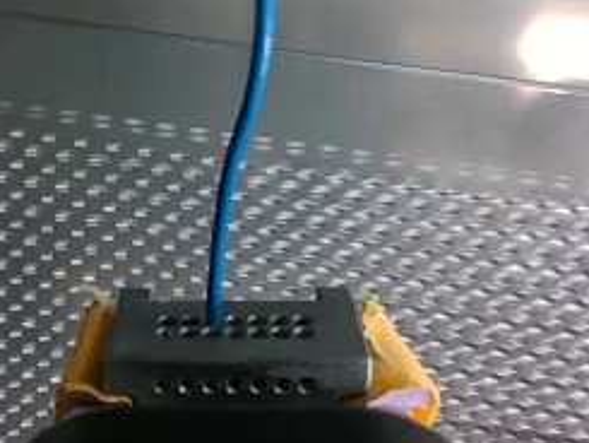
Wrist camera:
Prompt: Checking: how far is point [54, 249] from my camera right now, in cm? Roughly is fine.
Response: about 46cm

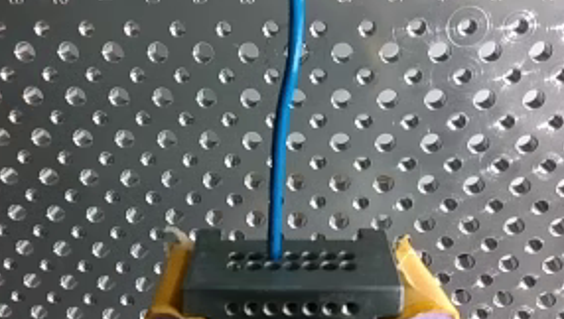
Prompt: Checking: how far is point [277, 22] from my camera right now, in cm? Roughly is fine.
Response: about 25cm

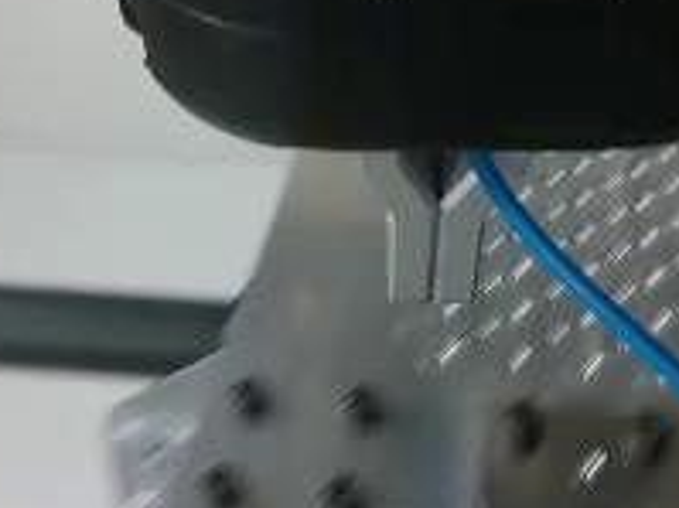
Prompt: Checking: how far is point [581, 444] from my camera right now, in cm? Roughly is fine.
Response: about 26cm

